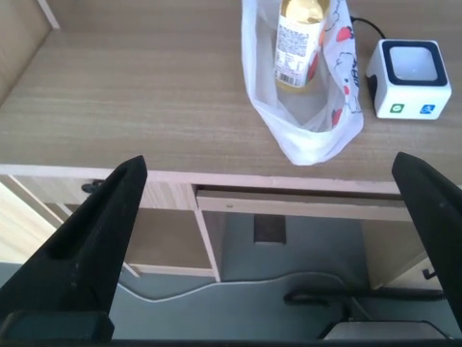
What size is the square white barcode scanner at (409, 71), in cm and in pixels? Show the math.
Real span ≈ 12.6 cm
Edge pixels: (409, 40), (409, 119)
Span in the image = 119 - 40 = 79 px
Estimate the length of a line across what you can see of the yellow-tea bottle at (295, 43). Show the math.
Real span ≈ 6.6 cm
Edge pixels: (277, 41), (321, 47)
Span in the image = √((321 - 277)² + (47 - 41)²) = 44 px
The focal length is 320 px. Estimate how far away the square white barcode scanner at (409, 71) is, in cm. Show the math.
Depth = focal length · real span / span in the image = 320 · 12.6 / 79 = 51.0 cm
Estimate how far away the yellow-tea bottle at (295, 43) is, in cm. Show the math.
Depth = focal length · real span / span in the image = 320 · 6.6 / 44 = 48.0 cm
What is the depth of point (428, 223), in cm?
10.4
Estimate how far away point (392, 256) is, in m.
0.923
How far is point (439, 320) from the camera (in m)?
1.046
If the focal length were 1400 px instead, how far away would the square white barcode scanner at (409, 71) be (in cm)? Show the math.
Depth = focal length · real span / span in the image = 1400 · 12.6 / 79 = 223.3 cm
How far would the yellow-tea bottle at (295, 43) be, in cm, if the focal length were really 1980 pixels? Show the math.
Depth = focal length · real span / span in the image = 1980 · 6.6 / 44 = 297.0 cm
